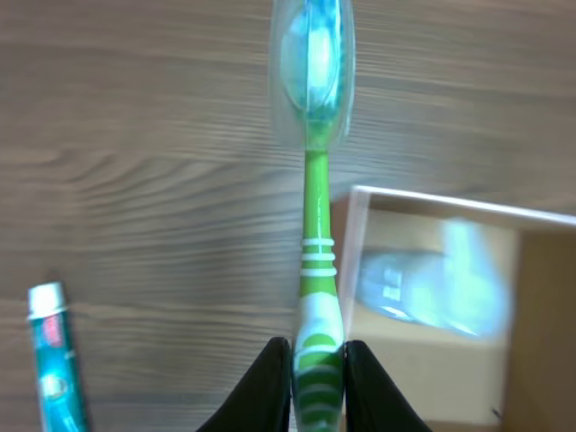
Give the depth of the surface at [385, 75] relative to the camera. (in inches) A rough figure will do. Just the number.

14

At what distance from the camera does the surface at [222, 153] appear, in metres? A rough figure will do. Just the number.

0.34

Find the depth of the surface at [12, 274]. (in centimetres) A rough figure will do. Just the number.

32

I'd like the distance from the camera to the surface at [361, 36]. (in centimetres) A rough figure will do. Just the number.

35

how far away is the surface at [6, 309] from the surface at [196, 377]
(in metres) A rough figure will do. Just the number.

0.16

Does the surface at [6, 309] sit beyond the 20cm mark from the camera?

Yes.

